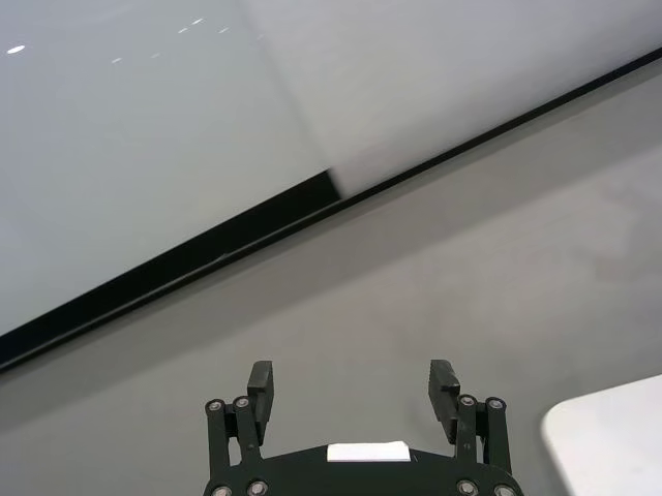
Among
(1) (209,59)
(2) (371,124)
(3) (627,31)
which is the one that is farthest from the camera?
(3) (627,31)

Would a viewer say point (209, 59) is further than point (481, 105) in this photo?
No

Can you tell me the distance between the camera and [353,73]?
45.2cm

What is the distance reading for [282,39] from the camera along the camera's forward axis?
0.42 m

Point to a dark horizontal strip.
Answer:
(207, 262)

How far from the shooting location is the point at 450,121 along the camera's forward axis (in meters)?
0.51

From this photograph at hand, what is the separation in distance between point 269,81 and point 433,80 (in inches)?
7.95

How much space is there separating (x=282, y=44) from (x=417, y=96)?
0.17 m

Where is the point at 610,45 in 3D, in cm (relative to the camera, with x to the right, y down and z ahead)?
(40.1, -29.1, 56.7)

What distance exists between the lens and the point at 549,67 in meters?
0.54

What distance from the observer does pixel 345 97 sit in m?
0.46

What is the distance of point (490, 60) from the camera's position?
20.03 inches

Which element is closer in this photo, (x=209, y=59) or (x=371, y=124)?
(x=209, y=59)

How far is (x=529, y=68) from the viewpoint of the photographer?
532 mm

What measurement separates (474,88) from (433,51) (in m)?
0.07

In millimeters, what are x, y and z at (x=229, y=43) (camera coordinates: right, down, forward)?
(-97, -208, 401)

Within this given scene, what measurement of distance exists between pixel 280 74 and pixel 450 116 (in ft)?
0.72

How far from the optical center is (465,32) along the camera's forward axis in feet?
1.60
